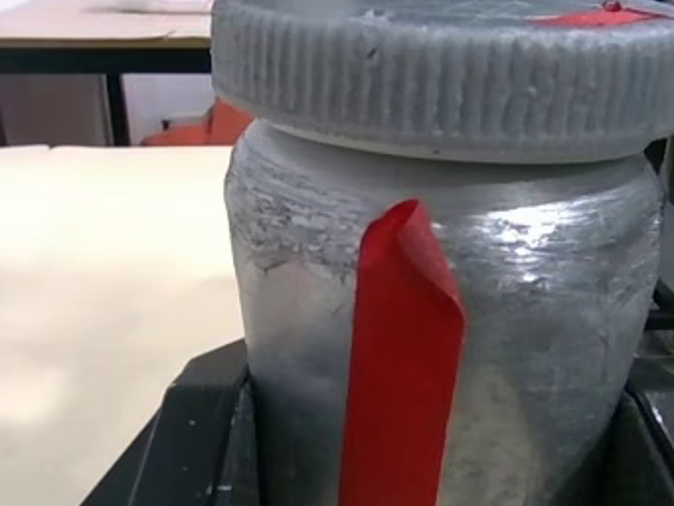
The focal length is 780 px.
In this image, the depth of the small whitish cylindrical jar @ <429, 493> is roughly 7 cm.
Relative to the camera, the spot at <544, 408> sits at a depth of 7 cm.
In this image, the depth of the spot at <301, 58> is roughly 6 cm.
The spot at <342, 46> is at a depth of 6 cm.
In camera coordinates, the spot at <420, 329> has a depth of 6 cm.
